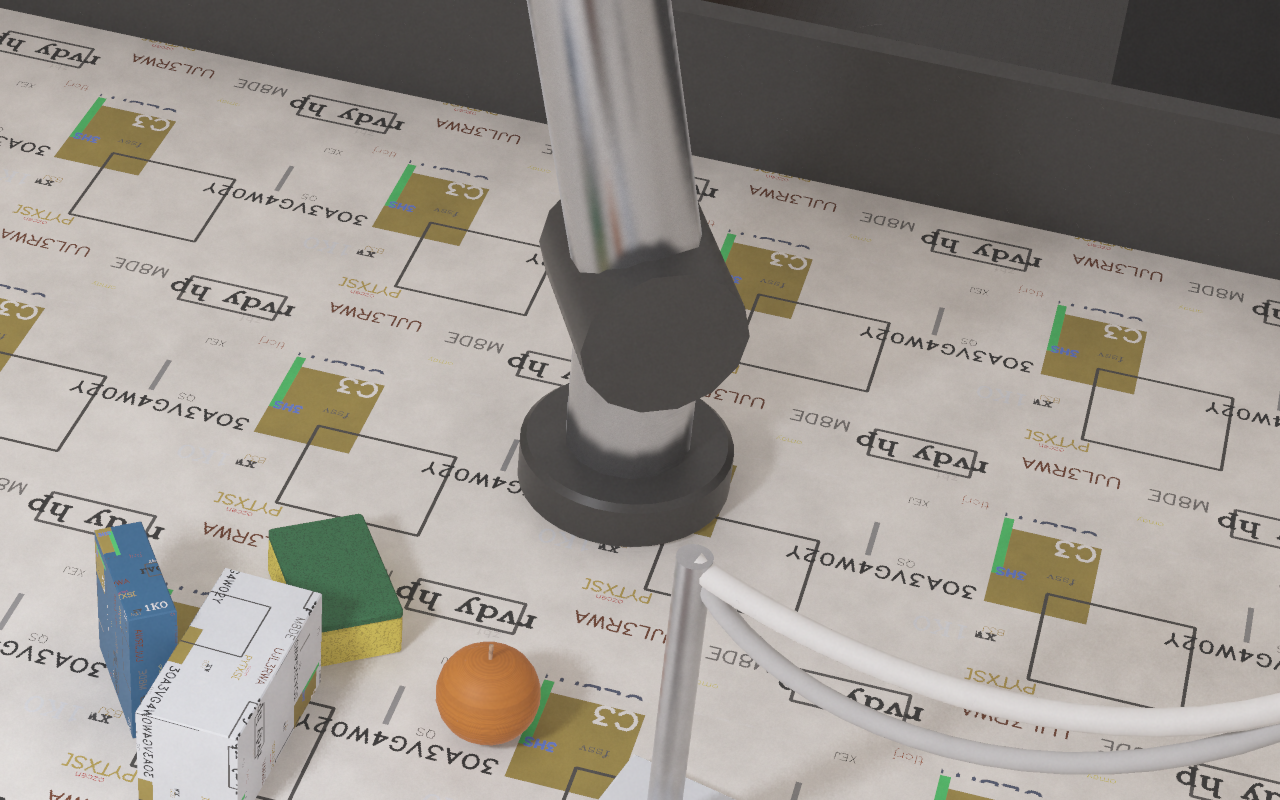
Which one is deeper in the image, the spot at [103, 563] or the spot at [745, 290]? That would be the spot at [745, 290].
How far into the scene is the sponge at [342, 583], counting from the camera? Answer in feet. Somewhere near 5.7 ft.
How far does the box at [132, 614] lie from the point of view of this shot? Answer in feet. That's 5.4 ft.
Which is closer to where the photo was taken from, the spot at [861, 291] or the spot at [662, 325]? I'd say the spot at [662, 325].
